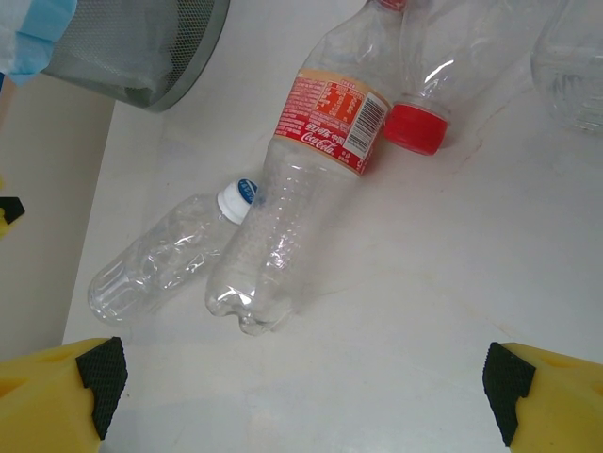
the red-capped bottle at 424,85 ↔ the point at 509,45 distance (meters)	0.048
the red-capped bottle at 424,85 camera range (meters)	0.193
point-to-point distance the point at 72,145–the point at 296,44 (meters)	0.476
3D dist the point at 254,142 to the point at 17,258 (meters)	0.473
